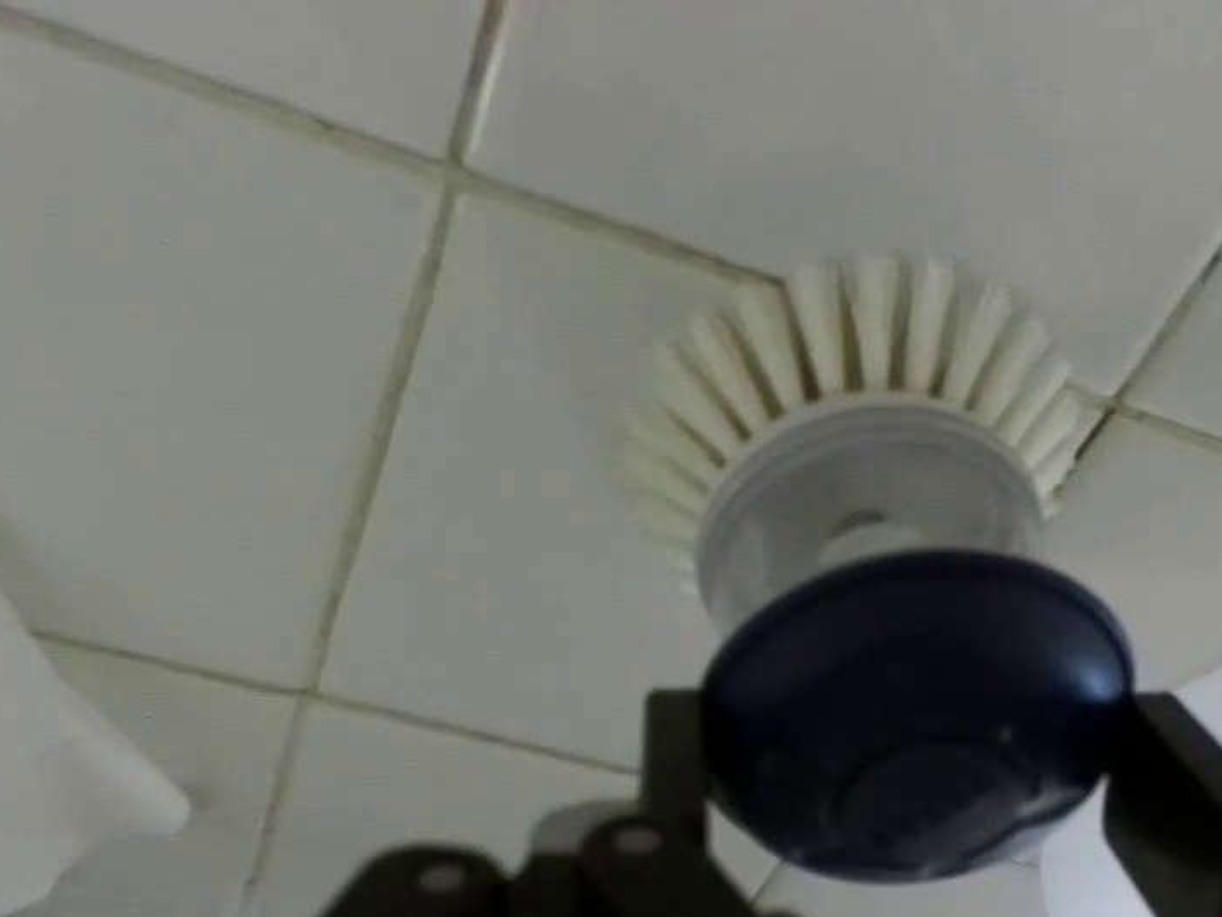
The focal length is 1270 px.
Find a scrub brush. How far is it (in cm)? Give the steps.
Location: (882, 334)
Edge pixels: (632, 428), (1070, 370)
Size in the image = sqrt((1070 - 632)**2 + (428 - 370)**2) = 442 px
Actual size ~ 7.0 cm
Depth = focal length * actual size / size in the image = 1270 * 7.0 / 442 = 20.1 cm
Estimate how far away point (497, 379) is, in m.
0.20
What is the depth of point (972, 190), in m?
0.18
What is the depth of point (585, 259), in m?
0.19
